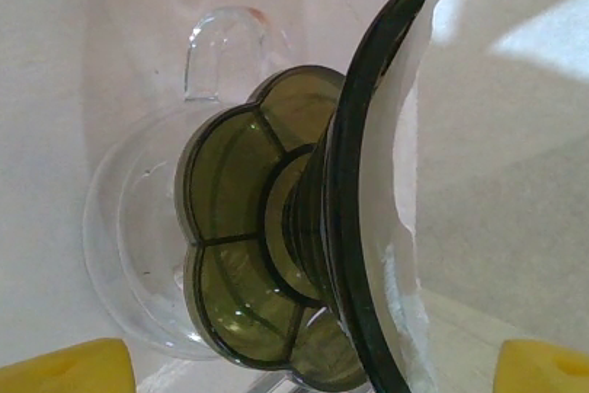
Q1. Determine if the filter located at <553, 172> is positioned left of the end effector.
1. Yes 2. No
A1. 2. No

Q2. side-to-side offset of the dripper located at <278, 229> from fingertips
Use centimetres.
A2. Left: 1.0 cm.

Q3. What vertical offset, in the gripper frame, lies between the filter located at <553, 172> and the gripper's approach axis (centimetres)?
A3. Up: 0.3 cm.

